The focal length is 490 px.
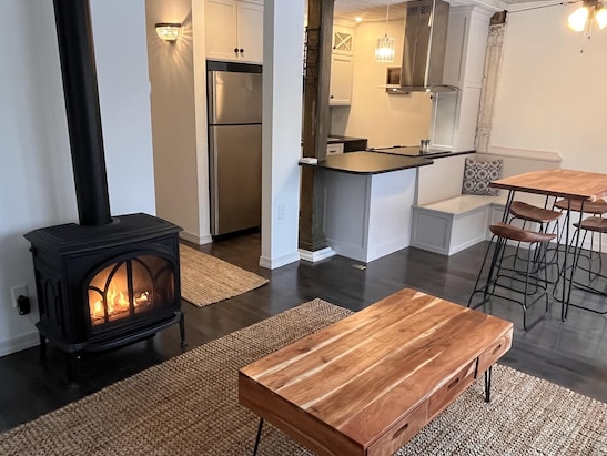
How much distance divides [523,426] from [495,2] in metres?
4.46

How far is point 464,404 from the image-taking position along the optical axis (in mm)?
2420

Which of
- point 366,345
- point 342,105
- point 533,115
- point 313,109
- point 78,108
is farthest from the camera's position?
point 342,105

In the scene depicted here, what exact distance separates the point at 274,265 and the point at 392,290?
1049mm

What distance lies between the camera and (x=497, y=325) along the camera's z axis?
2288 millimetres

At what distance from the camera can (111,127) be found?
2952 mm

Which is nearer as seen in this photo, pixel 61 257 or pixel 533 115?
pixel 61 257

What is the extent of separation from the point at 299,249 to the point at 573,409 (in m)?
2.71

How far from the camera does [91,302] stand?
250cm

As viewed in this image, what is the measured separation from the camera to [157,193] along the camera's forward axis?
522 centimetres

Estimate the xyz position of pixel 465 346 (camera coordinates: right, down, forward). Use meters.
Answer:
(0.69, 0.51, 2.08)

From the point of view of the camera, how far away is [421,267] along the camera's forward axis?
14.6 ft

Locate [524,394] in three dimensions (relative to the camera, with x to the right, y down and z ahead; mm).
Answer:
(1148, 865, 2521)

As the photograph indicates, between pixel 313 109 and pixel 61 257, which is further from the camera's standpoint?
pixel 313 109

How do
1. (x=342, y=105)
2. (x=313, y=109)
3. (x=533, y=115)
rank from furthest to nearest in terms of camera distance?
1. (x=342, y=105)
2. (x=533, y=115)
3. (x=313, y=109)

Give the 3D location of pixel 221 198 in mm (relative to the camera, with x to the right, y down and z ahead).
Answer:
(-814, -297, 4916)

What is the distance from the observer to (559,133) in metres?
5.23

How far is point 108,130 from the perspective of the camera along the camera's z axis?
294 cm

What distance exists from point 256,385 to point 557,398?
5.48 feet

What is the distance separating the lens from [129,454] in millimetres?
2047

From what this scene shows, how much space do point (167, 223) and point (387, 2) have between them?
3639 millimetres

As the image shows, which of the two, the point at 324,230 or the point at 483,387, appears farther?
the point at 324,230

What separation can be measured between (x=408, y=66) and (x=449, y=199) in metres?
1.48
